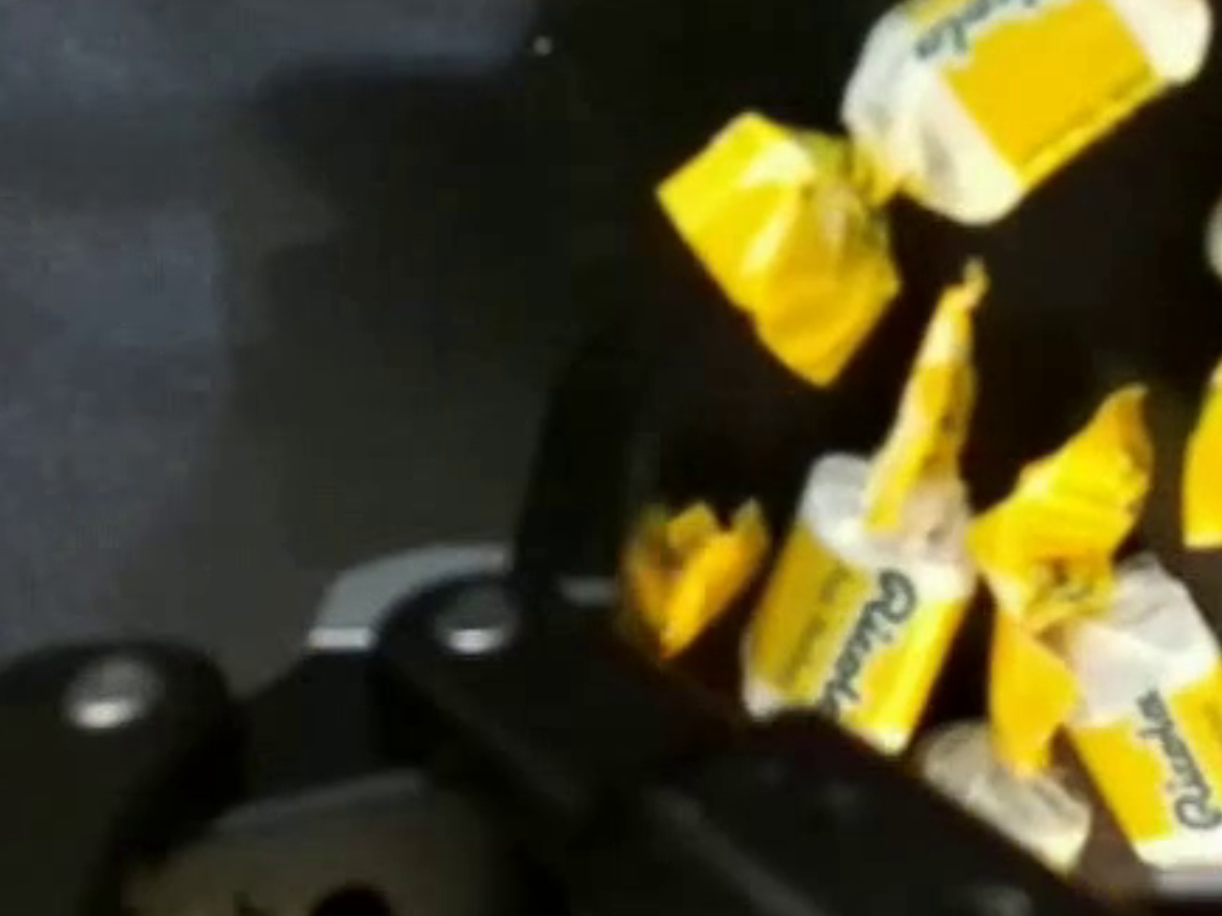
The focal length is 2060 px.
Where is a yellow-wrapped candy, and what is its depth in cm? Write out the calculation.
Pixel: (872, 580)
Opposite edges: (813, 470), (964, 531)
Apparent span = √((964 - 813)² + (531 - 470)²) = 163 px
True span ≈ 1.3 cm
Distance from the camera = focal length × true span / apparent span = 2060 × 1.3 / 163 = 16.4 cm
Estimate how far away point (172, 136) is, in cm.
15.8
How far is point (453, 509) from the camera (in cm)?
17.0
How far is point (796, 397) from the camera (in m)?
0.170
